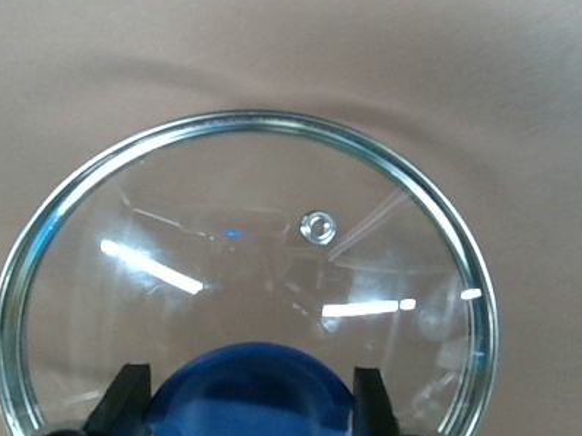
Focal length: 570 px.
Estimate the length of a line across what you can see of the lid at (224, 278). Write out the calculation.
Actual size ≈ 16.1 cm
Edge pixels: (3, 275), (488, 283)
Apparent size = √((488 − 3)² + (283 − 275)²) = 485 px
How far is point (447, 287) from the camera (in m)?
0.26
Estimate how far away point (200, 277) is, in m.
0.28
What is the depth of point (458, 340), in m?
0.27
